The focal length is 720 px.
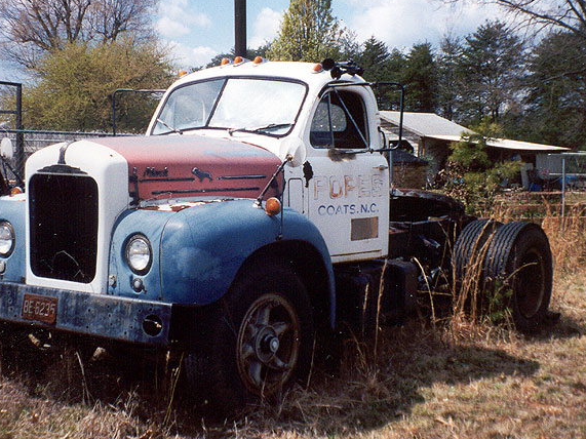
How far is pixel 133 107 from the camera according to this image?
3568 centimetres

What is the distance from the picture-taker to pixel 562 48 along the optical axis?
3206 cm

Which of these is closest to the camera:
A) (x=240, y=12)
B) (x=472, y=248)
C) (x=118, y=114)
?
(x=472, y=248)

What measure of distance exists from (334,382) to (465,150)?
1014cm

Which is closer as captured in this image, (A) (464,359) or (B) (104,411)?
(B) (104,411)

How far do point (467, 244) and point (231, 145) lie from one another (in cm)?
267

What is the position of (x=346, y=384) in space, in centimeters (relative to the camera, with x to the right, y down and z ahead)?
(36, 112, 489)

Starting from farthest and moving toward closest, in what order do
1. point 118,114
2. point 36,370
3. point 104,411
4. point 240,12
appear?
point 118,114 > point 240,12 > point 36,370 > point 104,411

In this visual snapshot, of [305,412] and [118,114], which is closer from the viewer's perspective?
[305,412]

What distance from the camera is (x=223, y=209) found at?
4075 mm

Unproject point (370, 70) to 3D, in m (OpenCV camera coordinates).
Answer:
(6.07, -11.68, 56.69)

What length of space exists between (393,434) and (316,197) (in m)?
1.83

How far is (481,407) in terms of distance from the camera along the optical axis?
451cm

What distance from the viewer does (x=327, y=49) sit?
3635cm

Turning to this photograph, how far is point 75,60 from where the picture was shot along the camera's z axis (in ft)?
112

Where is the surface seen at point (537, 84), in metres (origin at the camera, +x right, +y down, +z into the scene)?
(11.63, -6.43, 35.08)

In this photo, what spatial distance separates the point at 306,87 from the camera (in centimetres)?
534

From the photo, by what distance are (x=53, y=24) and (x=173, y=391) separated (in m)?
40.7

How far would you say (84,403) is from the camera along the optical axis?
4284 mm

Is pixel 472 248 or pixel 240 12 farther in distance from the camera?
pixel 240 12

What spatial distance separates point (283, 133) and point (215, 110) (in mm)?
653

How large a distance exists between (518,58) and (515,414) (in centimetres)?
3276

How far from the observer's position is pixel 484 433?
405 centimetres
